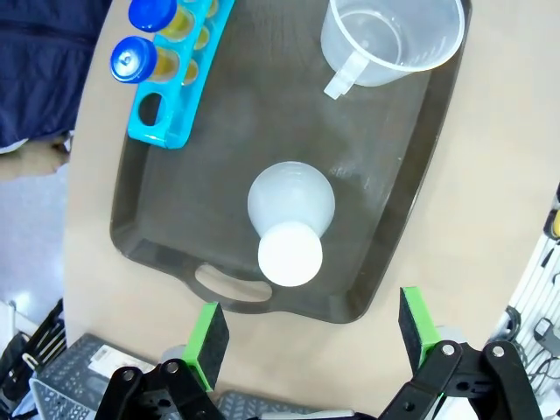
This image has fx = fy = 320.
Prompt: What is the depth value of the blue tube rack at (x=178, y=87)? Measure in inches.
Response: 9.4

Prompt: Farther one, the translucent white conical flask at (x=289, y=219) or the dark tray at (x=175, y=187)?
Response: dark tray

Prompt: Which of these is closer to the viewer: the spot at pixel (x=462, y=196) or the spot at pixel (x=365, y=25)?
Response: spot at pixel (x=365, y=25)

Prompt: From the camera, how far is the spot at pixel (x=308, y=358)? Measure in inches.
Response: 14.7

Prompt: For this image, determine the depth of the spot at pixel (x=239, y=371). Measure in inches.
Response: 15.1

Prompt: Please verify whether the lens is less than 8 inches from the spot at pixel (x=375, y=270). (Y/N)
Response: N

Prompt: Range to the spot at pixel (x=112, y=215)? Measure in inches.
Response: 11.7

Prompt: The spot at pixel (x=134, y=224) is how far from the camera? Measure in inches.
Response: 12.8

